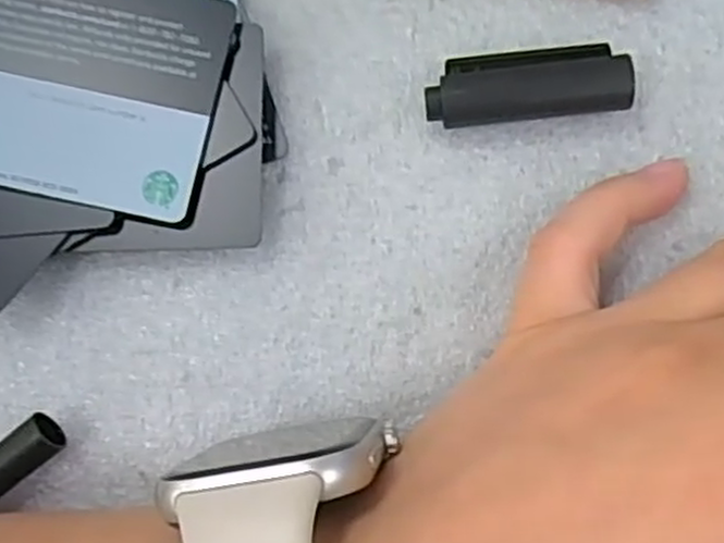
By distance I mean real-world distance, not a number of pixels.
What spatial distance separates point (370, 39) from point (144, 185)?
2.51 inches

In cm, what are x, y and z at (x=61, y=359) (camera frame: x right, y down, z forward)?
(-7.0, 2.1, 18.9)

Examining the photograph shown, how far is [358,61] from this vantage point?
19.7cm

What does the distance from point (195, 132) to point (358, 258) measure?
0.151ft

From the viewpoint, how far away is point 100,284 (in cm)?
19.2

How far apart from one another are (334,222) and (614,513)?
0.095 m

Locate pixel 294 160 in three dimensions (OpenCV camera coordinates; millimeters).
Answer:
(-16, -26, 194)

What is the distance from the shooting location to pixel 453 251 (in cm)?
18.6

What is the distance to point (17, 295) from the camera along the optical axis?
19.0 cm

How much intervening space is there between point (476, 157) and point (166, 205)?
7.1 cm

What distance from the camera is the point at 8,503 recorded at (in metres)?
0.183

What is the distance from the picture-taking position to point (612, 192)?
0.568 ft

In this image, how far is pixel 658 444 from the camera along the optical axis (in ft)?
0.411

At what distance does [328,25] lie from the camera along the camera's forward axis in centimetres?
20.0

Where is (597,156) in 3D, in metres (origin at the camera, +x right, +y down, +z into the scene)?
(0.054, -0.026, 0.189)

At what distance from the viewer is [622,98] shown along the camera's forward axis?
0.181 m

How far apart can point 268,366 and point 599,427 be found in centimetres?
8.0

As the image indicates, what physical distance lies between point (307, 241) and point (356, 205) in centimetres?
1.4
